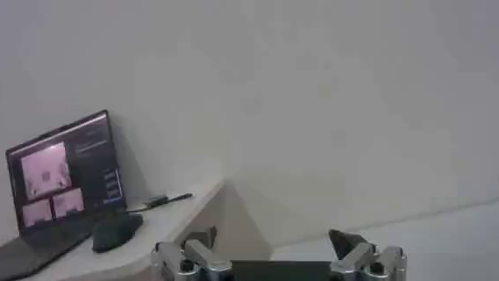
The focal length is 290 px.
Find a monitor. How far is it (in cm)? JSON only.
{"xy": [63, 168], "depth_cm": 76.6}
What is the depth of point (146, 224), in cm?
52.6
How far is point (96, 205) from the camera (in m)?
0.726
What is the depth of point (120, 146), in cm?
75.7
